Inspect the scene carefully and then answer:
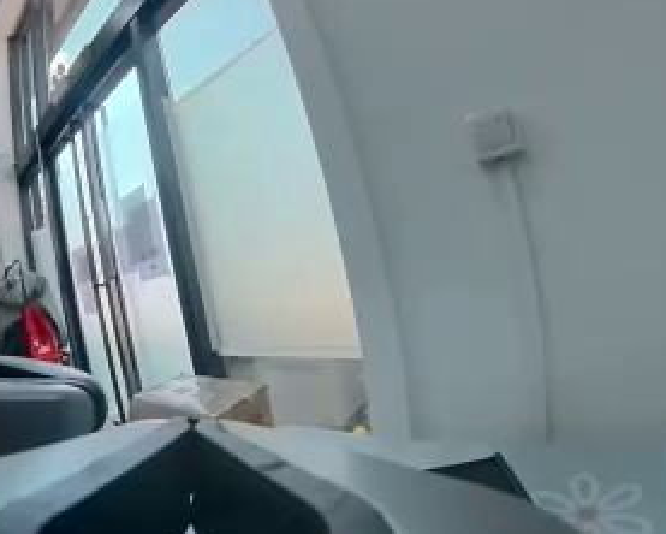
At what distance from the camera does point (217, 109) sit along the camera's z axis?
142.9 cm

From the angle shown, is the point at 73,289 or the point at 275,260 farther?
the point at 73,289

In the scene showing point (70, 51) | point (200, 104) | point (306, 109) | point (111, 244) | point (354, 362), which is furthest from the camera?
point (70, 51)

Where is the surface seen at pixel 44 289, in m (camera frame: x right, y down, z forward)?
(-2.233, 0.209, 2.251)

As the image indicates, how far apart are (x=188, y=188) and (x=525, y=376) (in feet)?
4.803

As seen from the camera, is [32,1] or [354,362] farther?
[32,1]

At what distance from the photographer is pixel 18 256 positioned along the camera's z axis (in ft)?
8.823

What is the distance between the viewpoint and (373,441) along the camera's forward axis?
691 millimetres

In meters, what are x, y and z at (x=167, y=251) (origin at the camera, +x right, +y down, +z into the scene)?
(-0.814, -0.076, 1.676)

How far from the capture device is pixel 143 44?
151.5 centimetres

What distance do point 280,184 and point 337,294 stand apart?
1.479ft

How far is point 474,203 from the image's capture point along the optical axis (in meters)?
0.731

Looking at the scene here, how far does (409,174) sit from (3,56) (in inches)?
189.55

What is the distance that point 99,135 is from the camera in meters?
1.915

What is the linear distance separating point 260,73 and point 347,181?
0.782 metres

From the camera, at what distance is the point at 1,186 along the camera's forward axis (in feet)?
8.519

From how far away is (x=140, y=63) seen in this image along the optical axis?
153.2 cm

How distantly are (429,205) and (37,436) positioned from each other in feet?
2.510

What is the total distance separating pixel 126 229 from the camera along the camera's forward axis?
1.850 m

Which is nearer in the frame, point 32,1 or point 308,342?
point 308,342

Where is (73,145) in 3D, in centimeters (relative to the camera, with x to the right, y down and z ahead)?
(-177.4, -88.4, 202.6)

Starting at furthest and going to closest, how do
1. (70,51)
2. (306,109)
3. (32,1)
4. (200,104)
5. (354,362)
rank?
(32,1), (70,51), (200,104), (354,362), (306,109)

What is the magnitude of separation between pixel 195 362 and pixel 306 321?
2.202 feet
